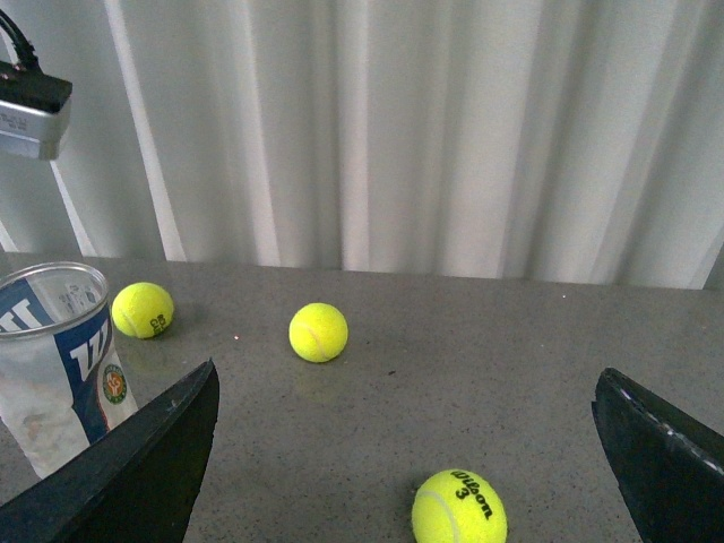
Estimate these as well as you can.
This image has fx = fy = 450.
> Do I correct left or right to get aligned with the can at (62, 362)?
left
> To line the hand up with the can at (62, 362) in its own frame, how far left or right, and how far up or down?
left by 17.4 centimeters and down by 9.5 centimeters
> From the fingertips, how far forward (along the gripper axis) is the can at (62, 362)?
~11.4 centimeters
